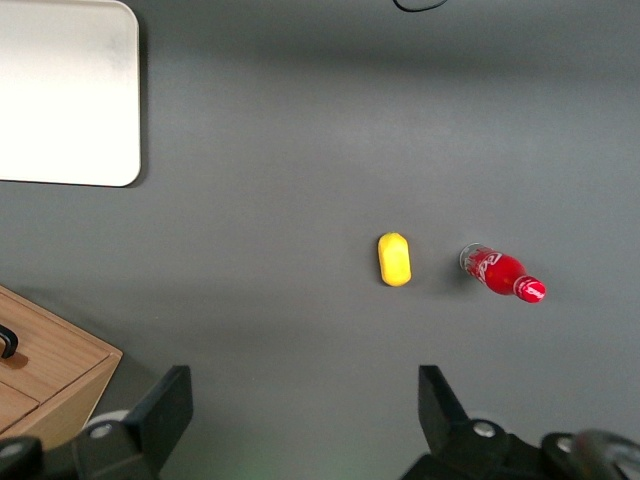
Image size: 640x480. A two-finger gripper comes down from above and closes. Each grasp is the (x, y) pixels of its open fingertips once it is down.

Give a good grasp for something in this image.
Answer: [[372, 261], [412, 255]]

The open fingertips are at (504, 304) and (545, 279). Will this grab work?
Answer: Yes

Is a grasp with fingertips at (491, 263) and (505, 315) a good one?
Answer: No

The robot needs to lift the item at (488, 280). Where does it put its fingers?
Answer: [[505, 299], [526, 264]]

